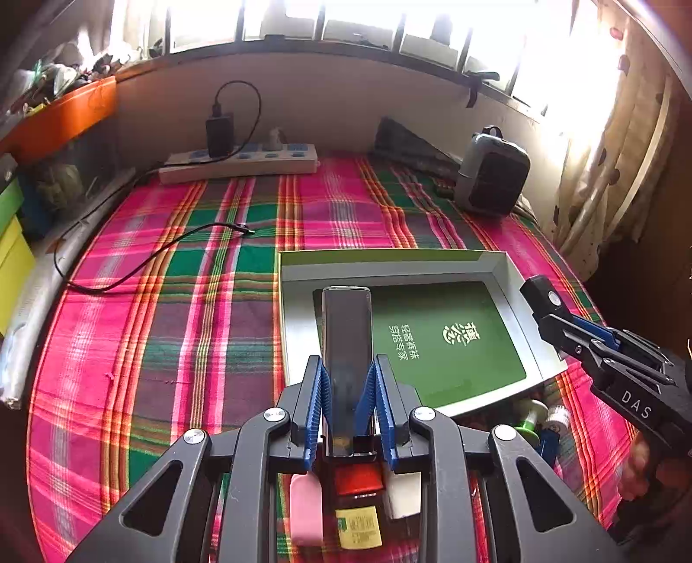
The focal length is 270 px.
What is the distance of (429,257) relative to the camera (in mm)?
244

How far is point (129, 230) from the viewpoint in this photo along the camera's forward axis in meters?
0.250

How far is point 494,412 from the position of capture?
17.9cm

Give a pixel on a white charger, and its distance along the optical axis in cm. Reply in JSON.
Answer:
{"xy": [402, 494], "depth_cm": 12.3}

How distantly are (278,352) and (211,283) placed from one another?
0.309ft

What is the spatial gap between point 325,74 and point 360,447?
50.7cm

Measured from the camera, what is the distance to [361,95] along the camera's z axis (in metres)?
0.382

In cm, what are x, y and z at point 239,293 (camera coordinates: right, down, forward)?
(-9.1, -0.1, 21.7)

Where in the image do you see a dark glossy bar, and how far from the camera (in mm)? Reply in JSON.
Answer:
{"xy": [347, 347], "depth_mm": 111}

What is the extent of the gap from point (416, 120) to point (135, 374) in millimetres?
569

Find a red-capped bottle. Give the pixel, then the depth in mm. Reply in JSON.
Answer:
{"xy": [359, 507], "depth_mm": 109}

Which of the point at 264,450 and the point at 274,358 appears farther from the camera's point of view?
the point at 274,358

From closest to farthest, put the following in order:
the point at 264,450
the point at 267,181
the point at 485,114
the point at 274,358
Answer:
the point at 264,450
the point at 274,358
the point at 267,181
the point at 485,114

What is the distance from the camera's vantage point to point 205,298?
210 millimetres

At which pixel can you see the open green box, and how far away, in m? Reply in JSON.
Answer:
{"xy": [510, 273], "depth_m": 0.252}

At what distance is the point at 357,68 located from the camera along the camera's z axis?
1.117ft

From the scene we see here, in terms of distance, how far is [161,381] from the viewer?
0.516ft

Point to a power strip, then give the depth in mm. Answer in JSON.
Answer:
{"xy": [238, 165], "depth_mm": 341}

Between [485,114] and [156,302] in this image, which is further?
[485,114]

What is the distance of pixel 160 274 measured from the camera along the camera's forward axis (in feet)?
0.712

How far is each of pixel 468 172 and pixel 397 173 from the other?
0.444 ft

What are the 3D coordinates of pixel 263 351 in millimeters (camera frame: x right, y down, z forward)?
(-61, 42, 189)
